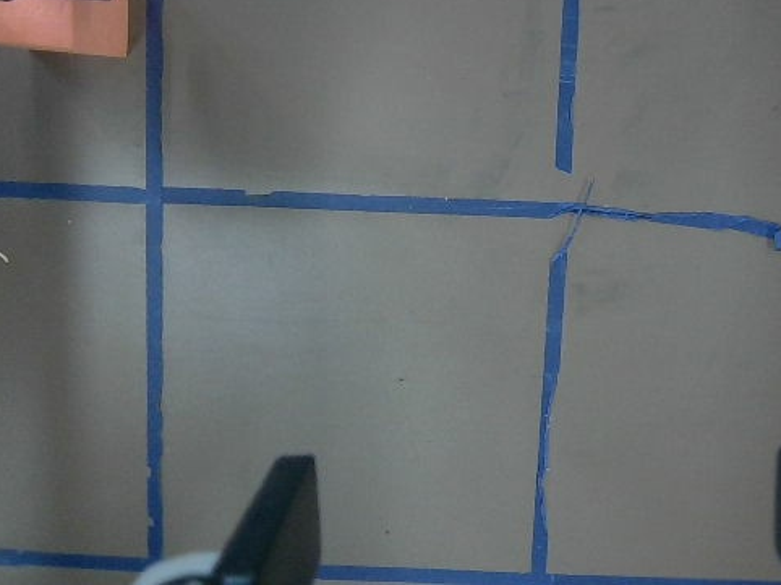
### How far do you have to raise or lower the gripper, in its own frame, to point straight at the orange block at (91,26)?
up 0.123 m

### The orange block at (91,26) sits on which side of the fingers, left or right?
left

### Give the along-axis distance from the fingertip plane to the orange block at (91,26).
0.249 m

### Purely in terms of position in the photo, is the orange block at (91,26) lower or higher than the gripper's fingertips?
higher

